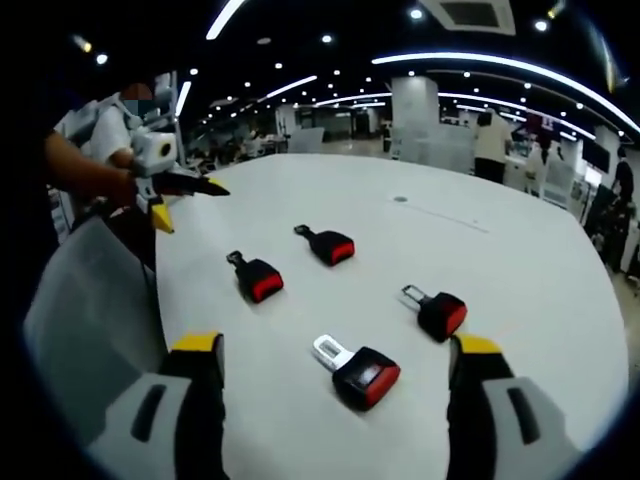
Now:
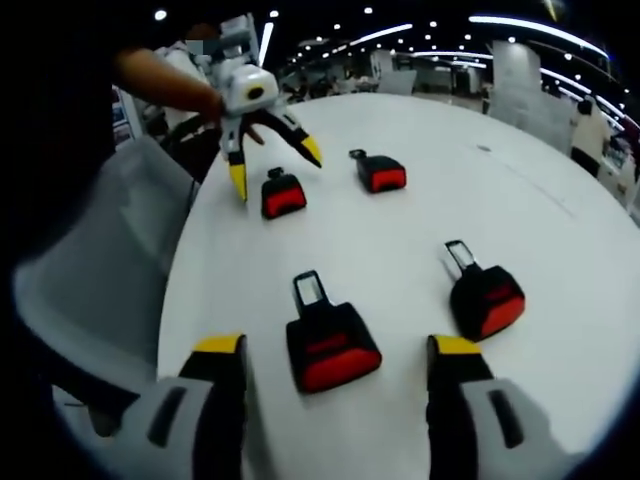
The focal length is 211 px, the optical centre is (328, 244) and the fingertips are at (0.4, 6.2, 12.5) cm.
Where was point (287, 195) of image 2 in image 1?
[268, 281]
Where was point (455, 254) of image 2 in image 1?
[410, 294]
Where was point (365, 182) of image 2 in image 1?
[322, 257]
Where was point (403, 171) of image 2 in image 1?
[352, 243]
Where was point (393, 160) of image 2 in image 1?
[339, 234]
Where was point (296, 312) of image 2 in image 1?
[323, 369]
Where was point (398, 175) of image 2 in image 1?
[349, 247]
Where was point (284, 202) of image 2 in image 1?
[266, 287]
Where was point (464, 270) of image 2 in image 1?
[420, 302]
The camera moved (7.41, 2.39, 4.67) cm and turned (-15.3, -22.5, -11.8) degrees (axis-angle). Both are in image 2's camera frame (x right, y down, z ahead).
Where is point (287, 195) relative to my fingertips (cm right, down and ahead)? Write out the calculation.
Same point in image 1: (268, 281)
Lens distortion: small
Corrected for the turn = (268, 281) rotated by (15.3, 22.5, 11.8) degrees = (352, 220)
Disparity in x = 352 − 287 = 65 px
Pixels from centre = 352 − 328 = 24 px
Depth = (focal length × move right − pixels from centre × move ahead) / disparity = (211 × 7.41 − 24 × 4.67) / 65 = (1563.51 − 112.08) / 65 = 1451.43 / 65 = 22.3 cm
Right of the camera ≈ -4.4 cm
Down from the camera ≈ -5.4 cm
From the fingertips = (right, down, depth) − fingertips = (-4.4, -5.4, 22.3) − (0.4, 6.2, 12.5) = (-4.8, -11.6, 9.8) cm
Would the fingertips close on that exact spot? no
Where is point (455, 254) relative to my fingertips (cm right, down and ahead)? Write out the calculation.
Same point in image 1: (410, 294)
Lens distortion: too large to triangulate
Depth ≈ 15.0 cm
Right of the camera ≈ 10.4 cm
Down from the camera ≈ 0.8 cm
From the fingertips = (right, down, depth) − fingertips = (10.4, 0.8, 15.0) − (0.4, 6.2, 12.5) = (10.0, -5.4, 2.5) cm
Would the fingertips close on that exact spot? no
